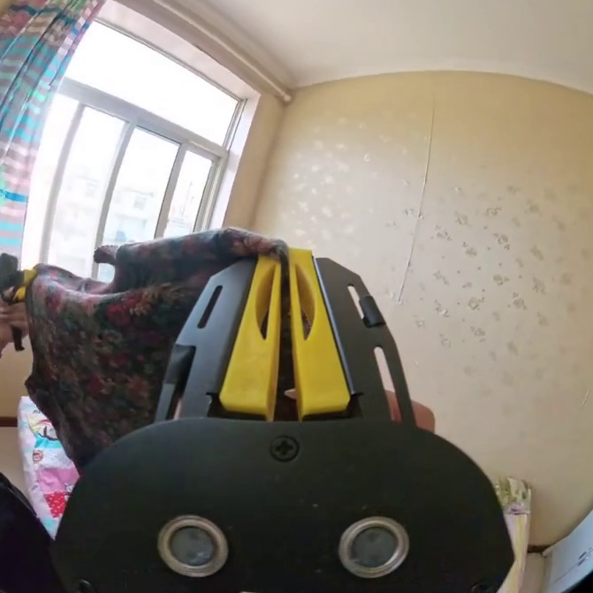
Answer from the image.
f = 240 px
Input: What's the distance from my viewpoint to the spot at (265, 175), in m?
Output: Around 2.073 m.
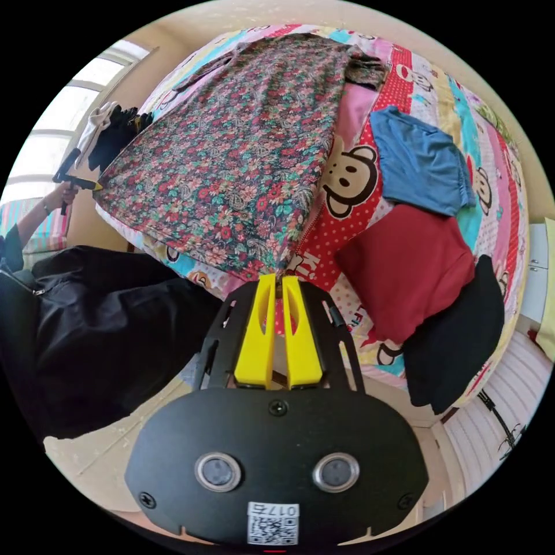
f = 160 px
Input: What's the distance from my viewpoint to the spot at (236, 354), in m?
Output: Around 0.067 m.
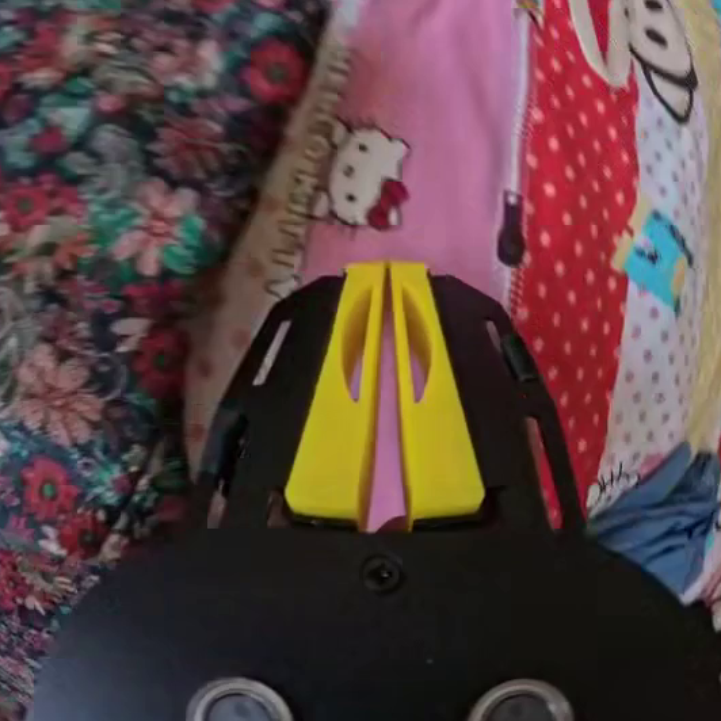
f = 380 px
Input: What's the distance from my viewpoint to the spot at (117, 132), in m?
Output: Around 0.120 m.
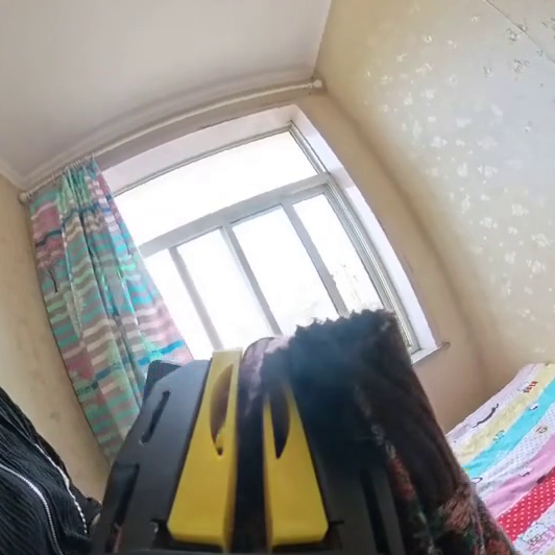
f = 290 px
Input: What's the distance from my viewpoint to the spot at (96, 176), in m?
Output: Around 1.765 m.
